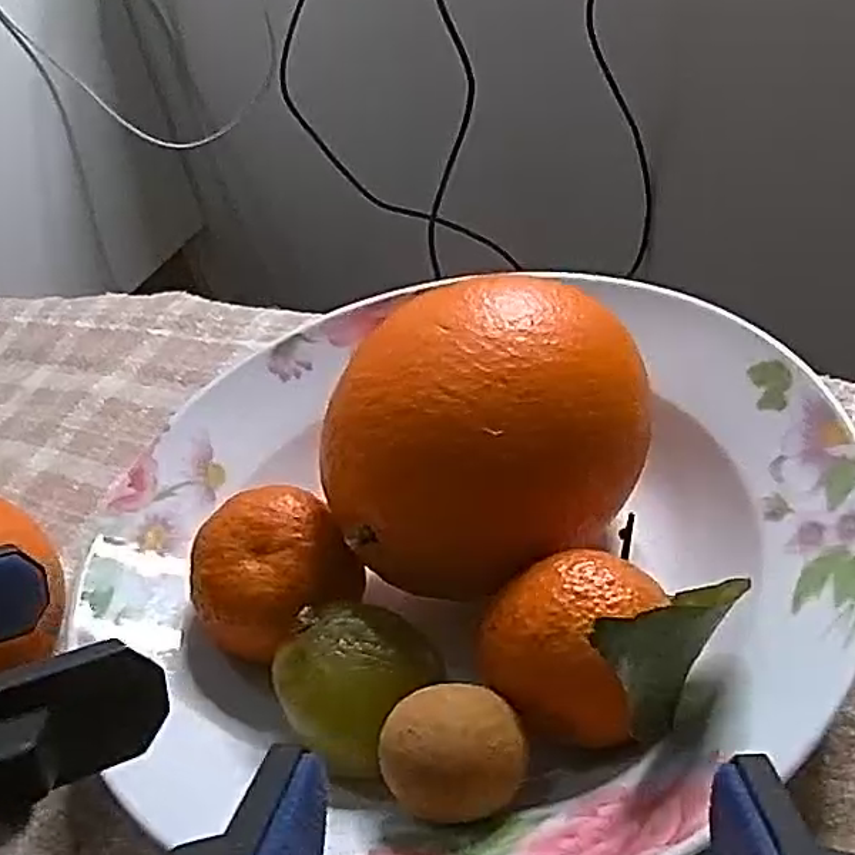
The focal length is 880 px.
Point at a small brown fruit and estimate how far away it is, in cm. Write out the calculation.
Location: (452, 750)
Edge pixels: (378, 753), (527, 753)
Apparent size = 527 - 378 = 149 px
Physical size ~ 2.6 cm
Depth = focal length * physical size / apparent size = 880 * 2.6 / 149 = 15.4 cm
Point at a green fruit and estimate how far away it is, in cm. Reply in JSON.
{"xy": [349, 659], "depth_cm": 16.2}
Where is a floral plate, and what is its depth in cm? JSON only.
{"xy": [761, 486], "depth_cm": 19.1}
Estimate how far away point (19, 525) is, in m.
0.20
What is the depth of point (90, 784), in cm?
19.1
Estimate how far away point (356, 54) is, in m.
0.49
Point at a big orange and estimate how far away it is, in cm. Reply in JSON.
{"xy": [485, 428], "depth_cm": 15.9}
